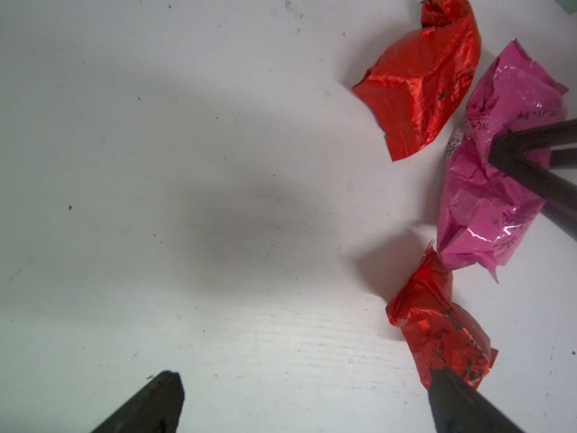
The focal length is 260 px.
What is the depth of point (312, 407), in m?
0.17
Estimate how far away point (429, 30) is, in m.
0.14
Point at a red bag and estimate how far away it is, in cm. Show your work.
Position in the image: (413, 89)
Opposite edges: (389, 47), (459, 104)
Span in pixels = √((459 - 389)² + (104 - 47)²) = 90 px
True span ≈ 5.0 cm
Depth = focal length × true span / span in pixels = 260 × 5.0 / 90 = 14.4 cm
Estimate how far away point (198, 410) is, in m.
0.16
